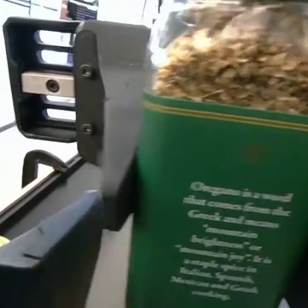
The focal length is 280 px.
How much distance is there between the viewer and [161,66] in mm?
56

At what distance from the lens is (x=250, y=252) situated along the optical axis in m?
0.067

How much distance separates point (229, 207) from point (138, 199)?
0.021m

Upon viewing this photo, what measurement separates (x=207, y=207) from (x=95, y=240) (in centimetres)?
4.5

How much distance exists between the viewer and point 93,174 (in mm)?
659

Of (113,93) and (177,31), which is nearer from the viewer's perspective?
(177,31)

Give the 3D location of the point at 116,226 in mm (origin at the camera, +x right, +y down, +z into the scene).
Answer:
(-8, 16, 62)

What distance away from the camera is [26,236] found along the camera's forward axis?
6.8cm

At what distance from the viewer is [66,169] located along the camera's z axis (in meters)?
0.604

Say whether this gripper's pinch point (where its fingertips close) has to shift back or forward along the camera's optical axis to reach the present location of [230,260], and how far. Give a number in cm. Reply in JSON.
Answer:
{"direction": "back", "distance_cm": 4.1}

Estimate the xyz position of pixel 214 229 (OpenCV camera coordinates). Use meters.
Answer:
(0.014, 0.018, 0.065)

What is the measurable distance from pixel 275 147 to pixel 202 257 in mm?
32

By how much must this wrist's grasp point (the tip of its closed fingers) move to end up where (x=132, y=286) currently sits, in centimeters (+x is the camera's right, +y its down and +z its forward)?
(-1.6, 1.7, -3.3)

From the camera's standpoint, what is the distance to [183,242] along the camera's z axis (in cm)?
6.7

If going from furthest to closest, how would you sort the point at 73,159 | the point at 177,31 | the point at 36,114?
the point at 73,159
the point at 36,114
the point at 177,31

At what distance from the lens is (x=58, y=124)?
14.4 centimetres

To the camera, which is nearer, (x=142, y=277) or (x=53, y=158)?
(x=142, y=277)

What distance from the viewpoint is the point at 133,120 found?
0.073m

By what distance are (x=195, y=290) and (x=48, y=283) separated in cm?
3.7

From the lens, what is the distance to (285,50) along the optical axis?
2.11 inches

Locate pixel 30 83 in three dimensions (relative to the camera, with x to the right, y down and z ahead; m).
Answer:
(-0.057, -0.033, 0.127)

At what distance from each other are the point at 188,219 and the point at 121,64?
63mm

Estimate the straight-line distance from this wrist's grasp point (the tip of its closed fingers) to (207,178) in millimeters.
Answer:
51

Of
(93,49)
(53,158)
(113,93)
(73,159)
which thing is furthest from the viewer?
(73,159)

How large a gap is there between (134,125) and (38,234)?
3.6 centimetres

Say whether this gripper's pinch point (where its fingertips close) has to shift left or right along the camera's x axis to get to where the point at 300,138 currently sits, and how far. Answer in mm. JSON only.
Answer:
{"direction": "right", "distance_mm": 20}

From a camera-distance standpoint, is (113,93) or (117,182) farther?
(113,93)
